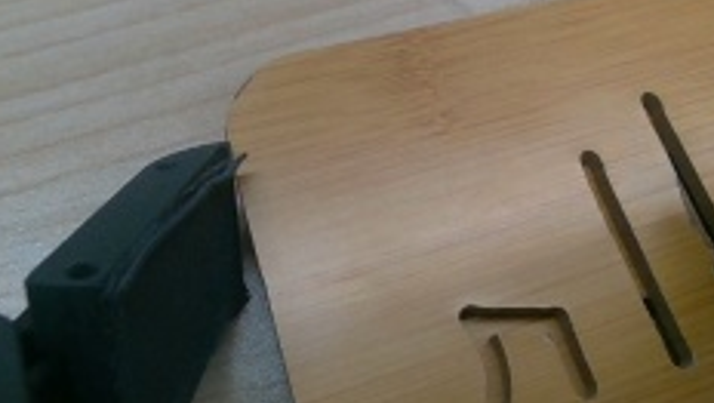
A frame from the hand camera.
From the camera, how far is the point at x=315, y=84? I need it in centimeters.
9.8 centimeters.

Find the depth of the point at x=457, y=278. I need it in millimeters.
89 millimeters.

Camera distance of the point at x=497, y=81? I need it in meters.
0.099 meters.

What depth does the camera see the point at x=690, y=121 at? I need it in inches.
3.9 inches.

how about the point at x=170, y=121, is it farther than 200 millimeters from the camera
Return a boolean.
False

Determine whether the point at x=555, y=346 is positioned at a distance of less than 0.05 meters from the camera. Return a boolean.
False

